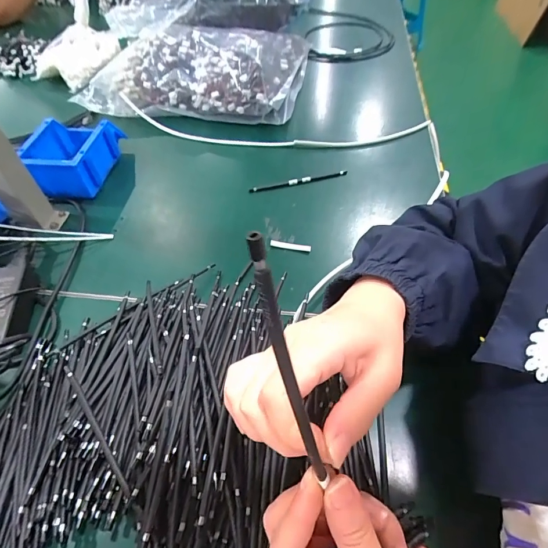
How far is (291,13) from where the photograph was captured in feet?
2.59

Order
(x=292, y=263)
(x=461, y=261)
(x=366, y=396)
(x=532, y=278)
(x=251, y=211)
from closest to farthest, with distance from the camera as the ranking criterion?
(x=366, y=396)
(x=532, y=278)
(x=461, y=261)
(x=292, y=263)
(x=251, y=211)

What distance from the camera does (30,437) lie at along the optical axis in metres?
0.34

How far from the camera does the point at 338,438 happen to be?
0.18 metres

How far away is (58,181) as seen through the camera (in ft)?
1.79

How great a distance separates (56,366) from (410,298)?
1.162 ft

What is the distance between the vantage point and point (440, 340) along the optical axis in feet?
0.98

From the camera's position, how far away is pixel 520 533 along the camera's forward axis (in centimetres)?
23.7

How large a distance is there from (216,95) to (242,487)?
2.075 ft

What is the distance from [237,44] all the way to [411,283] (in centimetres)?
63.4

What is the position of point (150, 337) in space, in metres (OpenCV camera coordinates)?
(-0.118, 0.061, 0.345)

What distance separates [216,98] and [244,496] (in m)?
0.64

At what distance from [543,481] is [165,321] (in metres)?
0.32

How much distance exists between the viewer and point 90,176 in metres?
0.56

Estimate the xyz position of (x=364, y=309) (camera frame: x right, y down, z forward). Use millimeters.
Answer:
(60, 24, 239)

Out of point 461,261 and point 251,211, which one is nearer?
point 461,261

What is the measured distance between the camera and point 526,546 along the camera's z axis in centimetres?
23.0

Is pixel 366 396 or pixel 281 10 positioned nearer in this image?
pixel 366 396

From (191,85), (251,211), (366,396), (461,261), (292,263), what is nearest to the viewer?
(366,396)

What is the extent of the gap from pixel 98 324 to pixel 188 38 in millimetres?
591

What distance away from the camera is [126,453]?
29.1 cm

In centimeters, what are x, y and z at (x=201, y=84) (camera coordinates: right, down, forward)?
(-13.2, -34.3, 65.4)

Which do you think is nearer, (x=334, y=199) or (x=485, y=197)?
(x=485, y=197)
